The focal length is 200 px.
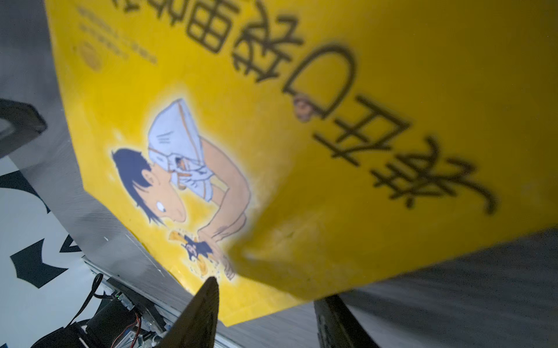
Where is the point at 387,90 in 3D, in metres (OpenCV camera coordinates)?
(0.025, -0.017, 0.041)

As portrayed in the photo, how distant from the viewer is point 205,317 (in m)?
0.073

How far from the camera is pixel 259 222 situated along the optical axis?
75 millimetres

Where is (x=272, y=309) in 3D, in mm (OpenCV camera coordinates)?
(3, 64, 100)

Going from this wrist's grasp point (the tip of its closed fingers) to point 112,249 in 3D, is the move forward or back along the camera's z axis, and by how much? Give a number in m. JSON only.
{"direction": "forward", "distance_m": 0.208}

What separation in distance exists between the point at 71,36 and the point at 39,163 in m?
0.359

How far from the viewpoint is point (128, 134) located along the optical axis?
89 mm

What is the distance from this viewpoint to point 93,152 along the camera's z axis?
0.389 feet

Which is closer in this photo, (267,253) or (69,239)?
(267,253)

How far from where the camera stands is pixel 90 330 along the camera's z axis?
1.057 ft

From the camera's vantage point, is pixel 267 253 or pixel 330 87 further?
pixel 267 253

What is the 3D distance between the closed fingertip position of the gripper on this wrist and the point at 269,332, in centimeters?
7.6

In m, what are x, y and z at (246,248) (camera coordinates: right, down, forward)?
(-0.009, 0.030, 0.088)

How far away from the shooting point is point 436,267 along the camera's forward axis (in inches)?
2.38

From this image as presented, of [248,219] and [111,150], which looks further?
[111,150]

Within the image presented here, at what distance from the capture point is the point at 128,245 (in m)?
0.240

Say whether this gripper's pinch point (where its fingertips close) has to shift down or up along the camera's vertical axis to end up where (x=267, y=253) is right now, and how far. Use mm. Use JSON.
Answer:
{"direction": "up", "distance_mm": 20}

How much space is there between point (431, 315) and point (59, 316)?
81.3cm

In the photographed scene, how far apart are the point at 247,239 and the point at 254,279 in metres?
0.025

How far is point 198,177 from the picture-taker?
7.9cm

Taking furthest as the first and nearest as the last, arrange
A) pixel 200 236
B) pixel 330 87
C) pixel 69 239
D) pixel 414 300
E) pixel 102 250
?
pixel 69 239, pixel 102 250, pixel 200 236, pixel 414 300, pixel 330 87

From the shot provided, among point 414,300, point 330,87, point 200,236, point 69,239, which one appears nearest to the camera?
point 330,87

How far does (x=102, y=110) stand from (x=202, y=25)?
0.236 ft

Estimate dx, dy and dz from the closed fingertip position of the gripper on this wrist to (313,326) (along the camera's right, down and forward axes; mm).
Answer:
(27, 30, 17)

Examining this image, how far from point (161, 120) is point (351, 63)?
0.214ft

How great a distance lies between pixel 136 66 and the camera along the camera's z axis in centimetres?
6.6
